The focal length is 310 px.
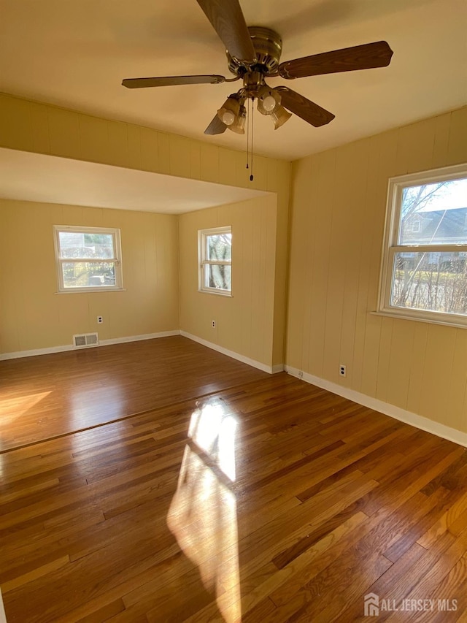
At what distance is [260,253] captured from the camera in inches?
160

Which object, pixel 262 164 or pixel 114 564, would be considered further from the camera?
pixel 262 164

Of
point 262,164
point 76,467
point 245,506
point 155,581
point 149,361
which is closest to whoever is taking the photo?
point 155,581

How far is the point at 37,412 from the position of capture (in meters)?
3.00

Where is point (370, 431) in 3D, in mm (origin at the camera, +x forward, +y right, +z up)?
(2707, 1191, -1042)

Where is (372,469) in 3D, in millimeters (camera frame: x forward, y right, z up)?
(2205, 986, -1123)

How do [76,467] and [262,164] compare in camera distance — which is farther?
[262,164]

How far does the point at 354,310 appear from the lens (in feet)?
10.5

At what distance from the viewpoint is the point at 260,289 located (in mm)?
4133

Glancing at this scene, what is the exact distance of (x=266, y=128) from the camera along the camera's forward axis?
8.78 feet

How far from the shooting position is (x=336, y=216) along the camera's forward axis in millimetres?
3285

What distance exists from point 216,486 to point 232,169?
293cm

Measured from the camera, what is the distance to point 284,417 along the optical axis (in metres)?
2.93

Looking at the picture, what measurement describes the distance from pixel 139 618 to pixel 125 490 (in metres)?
0.78

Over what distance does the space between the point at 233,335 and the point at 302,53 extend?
3.50 meters

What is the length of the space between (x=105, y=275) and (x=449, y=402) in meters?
5.03

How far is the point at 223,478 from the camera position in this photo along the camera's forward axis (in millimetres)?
2115

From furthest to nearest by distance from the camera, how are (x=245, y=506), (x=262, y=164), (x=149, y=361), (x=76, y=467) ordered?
(x=149, y=361) > (x=262, y=164) > (x=76, y=467) > (x=245, y=506)

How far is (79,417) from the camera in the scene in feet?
9.57

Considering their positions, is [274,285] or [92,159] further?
[274,285]

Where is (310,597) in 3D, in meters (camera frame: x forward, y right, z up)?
(1.38, 0.34, -1.26)

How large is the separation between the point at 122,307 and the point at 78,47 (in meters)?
4.17

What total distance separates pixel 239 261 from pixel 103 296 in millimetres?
2475
